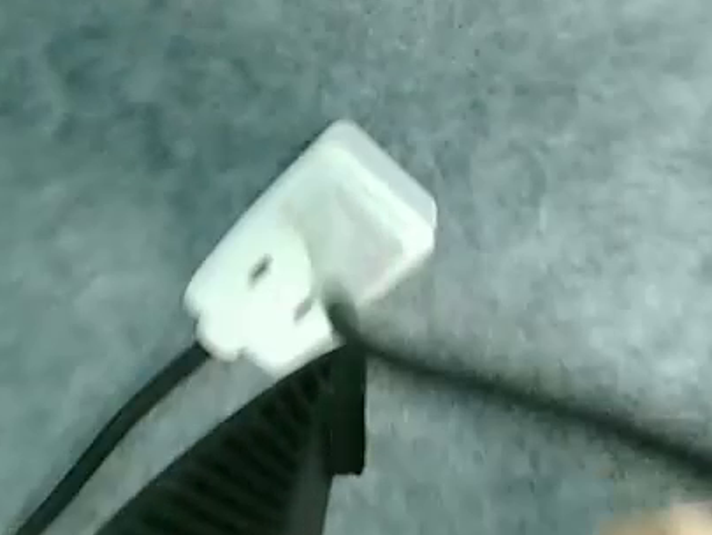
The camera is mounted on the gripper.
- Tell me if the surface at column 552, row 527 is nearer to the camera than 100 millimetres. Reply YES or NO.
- NO
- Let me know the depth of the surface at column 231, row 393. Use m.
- I'd estimate 0.194 metres.
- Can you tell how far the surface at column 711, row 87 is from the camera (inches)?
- Estimated at 5.9 inches.
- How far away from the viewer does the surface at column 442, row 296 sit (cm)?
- 17.7 centimetres from the camera.
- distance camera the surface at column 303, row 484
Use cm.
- Close to 9.8 centimetres.
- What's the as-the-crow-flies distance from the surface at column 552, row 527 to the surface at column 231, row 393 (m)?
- ~0.087 metres
